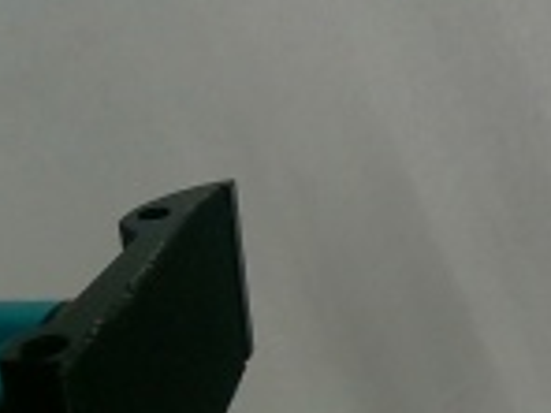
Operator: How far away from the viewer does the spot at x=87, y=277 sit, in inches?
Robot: 7.2 inches
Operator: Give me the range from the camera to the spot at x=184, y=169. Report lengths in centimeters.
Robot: 18.2 centimeters
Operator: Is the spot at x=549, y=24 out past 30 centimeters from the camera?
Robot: No
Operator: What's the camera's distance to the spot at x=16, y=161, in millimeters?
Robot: 186 millimeters
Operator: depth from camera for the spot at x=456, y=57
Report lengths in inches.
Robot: 6.9 inches
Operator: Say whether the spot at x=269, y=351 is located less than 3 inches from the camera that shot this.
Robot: No
